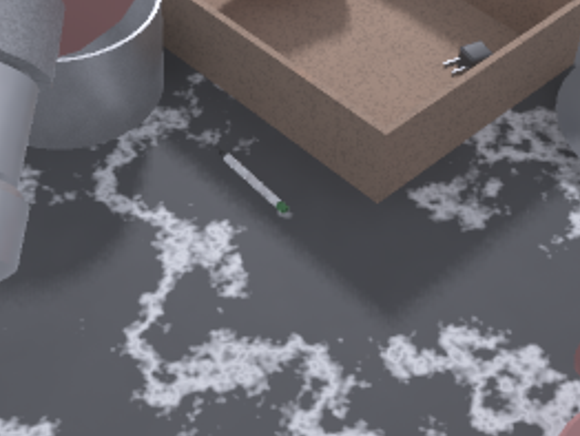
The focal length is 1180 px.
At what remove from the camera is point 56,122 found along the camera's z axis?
950 millimetres

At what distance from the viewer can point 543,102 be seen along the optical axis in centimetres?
102.9

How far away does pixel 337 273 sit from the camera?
0.89 meters

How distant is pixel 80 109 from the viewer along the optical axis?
944mm

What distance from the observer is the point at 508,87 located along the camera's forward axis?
3.264ft

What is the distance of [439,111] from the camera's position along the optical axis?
92.8 cm

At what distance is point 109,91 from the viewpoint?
0.94 metres

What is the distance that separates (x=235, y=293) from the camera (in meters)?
0.87
